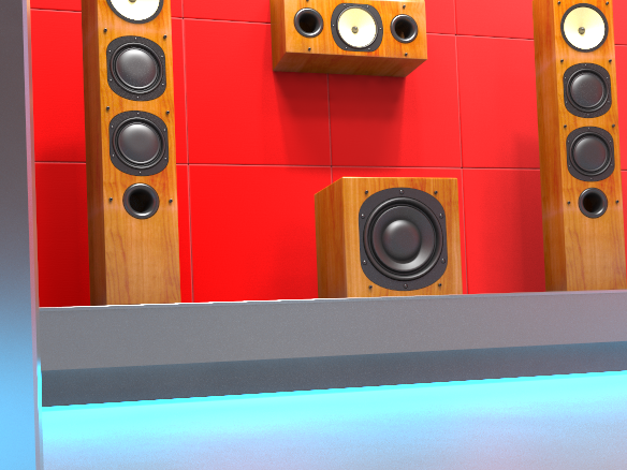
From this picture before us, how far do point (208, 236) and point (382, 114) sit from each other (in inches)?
30.5

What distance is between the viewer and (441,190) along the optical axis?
2.83m

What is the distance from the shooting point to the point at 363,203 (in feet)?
9.09

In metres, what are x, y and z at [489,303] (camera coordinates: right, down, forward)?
(0.49, 0.19, 2.64)

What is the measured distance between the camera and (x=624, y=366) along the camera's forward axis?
9.66 feet

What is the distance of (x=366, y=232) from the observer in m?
2.76

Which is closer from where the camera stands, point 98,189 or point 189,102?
point 98,189

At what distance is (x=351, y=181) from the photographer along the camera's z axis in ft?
9.09

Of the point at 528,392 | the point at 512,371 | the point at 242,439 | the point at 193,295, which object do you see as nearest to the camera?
the point at 242,439

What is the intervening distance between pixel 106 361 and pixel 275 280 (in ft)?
3.31

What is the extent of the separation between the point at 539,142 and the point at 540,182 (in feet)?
0.46

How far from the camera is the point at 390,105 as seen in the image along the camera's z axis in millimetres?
3480

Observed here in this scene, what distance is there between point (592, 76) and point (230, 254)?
1344 millimetres

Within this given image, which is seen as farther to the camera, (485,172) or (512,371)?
(485,172)

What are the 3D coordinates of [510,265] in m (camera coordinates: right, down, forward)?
(0.74, 0.11, 3.53)

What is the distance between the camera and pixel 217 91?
3338 mm

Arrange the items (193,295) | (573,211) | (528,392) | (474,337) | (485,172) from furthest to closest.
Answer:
(485,172) → (193,295) → (573,211) → (474,337) → (528,392)

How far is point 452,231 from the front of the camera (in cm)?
283

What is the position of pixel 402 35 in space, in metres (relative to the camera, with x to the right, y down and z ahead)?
(0.33, -0.73, 3.52)

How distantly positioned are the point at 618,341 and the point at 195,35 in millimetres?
1747

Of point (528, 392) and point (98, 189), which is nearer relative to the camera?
point (528, 392)

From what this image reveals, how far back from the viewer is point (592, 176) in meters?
3.29

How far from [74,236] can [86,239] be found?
1.5 inches
